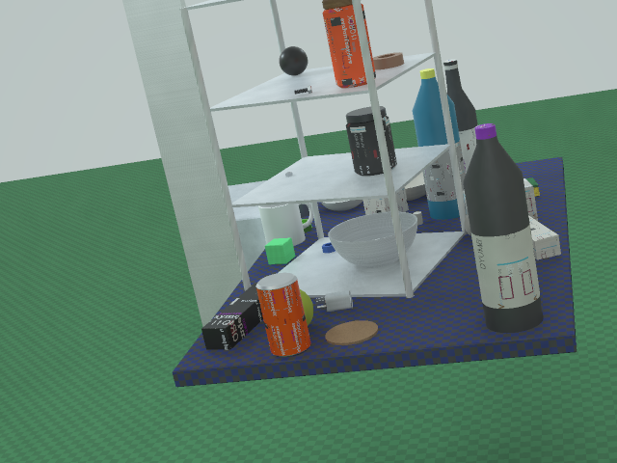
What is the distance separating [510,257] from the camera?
1.494 meters

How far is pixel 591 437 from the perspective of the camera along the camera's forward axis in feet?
7.850

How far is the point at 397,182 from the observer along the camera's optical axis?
1770 millimetres

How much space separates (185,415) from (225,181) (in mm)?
1287

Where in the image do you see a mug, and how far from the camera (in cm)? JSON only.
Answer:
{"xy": [284, 222], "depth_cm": 215.5}

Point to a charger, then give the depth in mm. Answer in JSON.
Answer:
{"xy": [335, 301], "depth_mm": 1750}

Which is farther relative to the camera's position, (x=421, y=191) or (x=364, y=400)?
(x=364, y=400)

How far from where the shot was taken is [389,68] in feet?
6.031

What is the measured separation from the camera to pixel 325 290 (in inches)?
72.96

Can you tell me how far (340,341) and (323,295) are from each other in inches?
8.96

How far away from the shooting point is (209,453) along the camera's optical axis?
2.693 meters

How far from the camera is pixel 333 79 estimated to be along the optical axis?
1.845 meters

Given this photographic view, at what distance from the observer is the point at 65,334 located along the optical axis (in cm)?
382.7

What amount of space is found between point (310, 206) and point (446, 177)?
0.308m

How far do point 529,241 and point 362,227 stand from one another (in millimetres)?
553

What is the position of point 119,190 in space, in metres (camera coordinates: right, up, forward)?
(-1.139, 0.246, 6.099)

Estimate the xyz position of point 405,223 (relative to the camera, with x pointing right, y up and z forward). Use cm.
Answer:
(18.9, 1.6, 197.9)

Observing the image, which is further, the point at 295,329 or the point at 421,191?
the point at 421,191

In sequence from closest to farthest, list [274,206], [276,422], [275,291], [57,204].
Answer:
[275,291]
[274,206]
[276,422]
[57,204]
